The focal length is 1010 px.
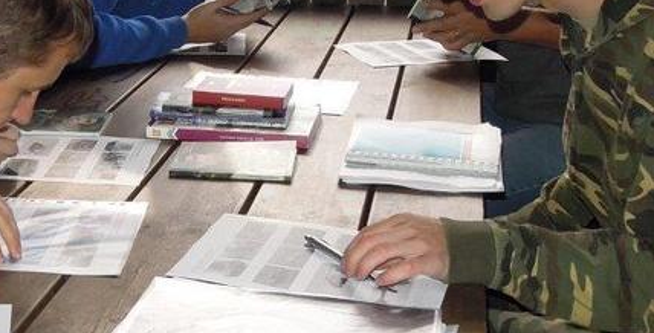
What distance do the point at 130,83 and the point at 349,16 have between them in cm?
115

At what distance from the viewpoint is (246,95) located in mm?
2101

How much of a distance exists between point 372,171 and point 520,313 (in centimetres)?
34

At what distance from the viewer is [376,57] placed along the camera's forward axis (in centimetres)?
282

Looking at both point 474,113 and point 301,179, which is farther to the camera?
point 474,113

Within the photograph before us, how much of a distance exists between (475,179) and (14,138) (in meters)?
0.84

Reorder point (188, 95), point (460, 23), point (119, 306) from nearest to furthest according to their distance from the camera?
1. point (119, 306)
2. point (188, 95)
3. point (460, 23)

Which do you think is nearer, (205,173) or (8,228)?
(8,228)

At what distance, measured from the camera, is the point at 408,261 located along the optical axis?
139 centimetres

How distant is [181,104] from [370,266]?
84 centimetres

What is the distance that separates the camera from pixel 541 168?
258 cm

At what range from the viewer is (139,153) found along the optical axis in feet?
6.31

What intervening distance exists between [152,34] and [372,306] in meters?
1.50

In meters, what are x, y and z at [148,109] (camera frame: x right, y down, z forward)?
(-0.40, -0.13, 2.23)

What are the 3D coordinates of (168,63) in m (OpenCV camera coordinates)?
(-0.43, -0.28, 2.69)

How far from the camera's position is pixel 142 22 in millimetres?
2656

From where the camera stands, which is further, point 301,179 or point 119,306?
point 301,179

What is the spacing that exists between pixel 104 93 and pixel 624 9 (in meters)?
1.31

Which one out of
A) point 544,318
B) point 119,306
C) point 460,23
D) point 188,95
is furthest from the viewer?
point 460,23

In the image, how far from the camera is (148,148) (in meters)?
1.95

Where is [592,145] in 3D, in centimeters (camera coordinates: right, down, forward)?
(42, -4, 172)

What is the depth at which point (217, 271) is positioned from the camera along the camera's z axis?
1.41 meters

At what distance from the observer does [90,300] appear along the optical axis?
51.4 inches
